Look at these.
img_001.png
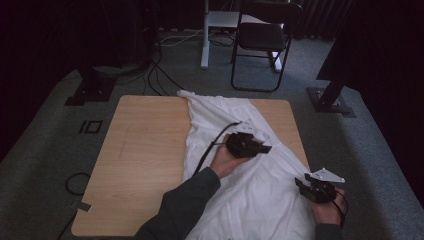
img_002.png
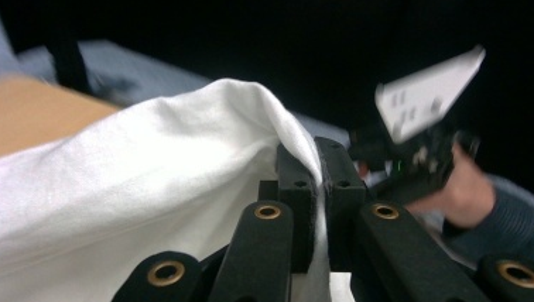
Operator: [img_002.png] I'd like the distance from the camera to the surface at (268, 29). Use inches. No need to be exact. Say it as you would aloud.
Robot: Thirty-three inches.
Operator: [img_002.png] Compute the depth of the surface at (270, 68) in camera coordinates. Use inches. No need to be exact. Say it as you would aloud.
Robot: Thirty-six inches.
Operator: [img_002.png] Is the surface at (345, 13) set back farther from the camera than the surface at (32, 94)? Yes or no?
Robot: Yes.
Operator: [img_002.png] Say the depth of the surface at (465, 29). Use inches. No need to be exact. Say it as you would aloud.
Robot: Twenty-eight inches.
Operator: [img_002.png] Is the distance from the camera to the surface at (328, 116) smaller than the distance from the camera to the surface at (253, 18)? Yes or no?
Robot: No.
